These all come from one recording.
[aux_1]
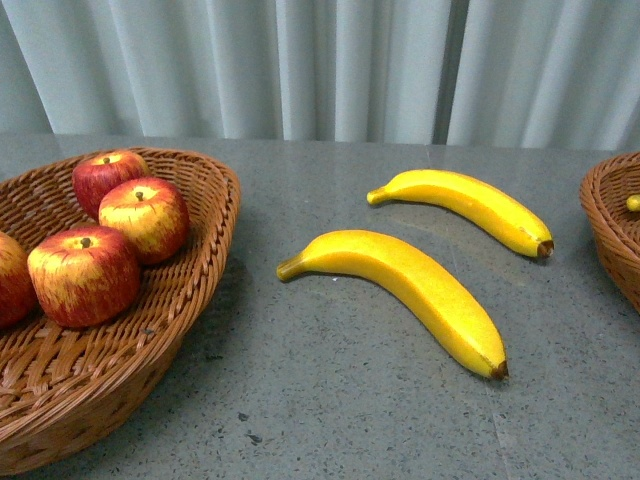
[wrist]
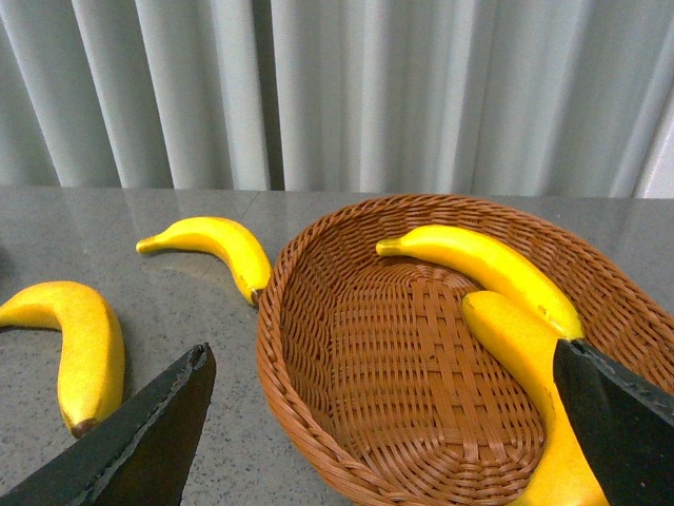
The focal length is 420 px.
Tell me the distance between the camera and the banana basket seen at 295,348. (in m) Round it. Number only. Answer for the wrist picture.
0.27
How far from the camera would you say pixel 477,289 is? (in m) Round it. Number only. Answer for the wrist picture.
0.38
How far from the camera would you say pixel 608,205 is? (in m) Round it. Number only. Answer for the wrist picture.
0.60
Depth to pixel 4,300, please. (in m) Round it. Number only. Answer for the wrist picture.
0.39
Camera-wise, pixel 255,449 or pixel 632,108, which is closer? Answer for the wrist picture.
pixel 255,449
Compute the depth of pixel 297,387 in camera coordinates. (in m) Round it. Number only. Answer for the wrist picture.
0.24
